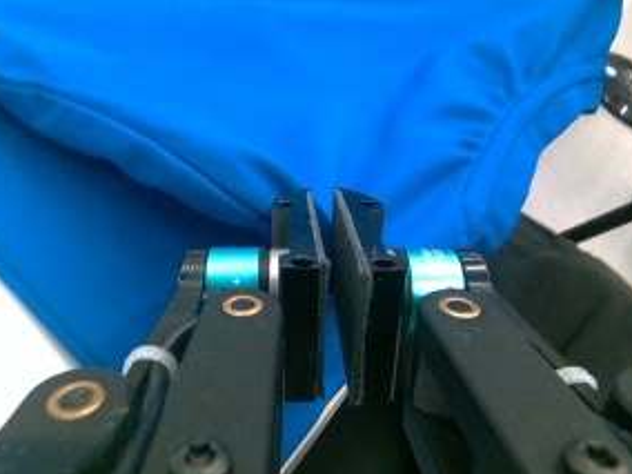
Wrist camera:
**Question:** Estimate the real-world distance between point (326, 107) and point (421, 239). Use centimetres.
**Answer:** 6.4

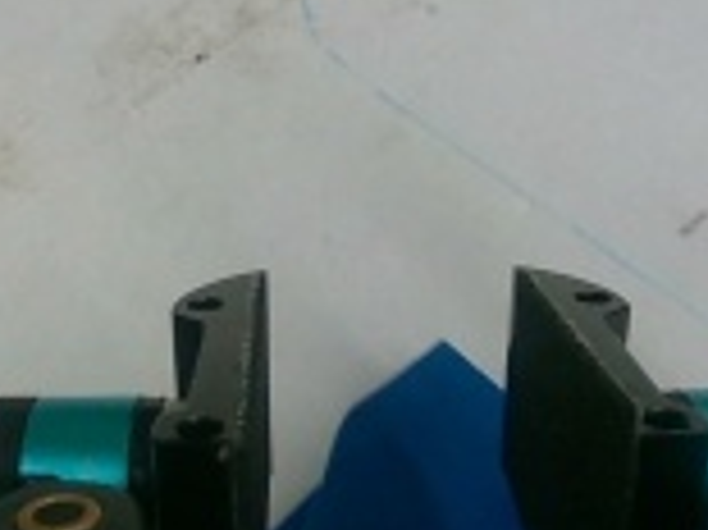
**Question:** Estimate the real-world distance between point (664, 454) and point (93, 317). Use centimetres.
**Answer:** 10.0

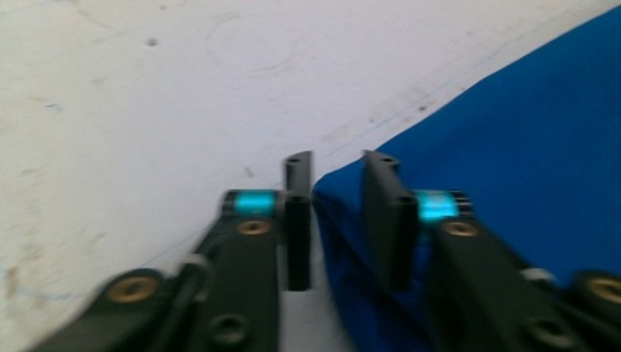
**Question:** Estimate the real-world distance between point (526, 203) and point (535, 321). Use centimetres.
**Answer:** 9.2

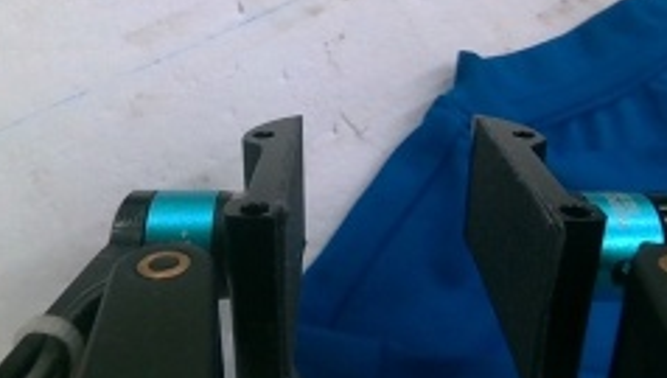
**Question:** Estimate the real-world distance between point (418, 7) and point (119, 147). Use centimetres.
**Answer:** 8.8

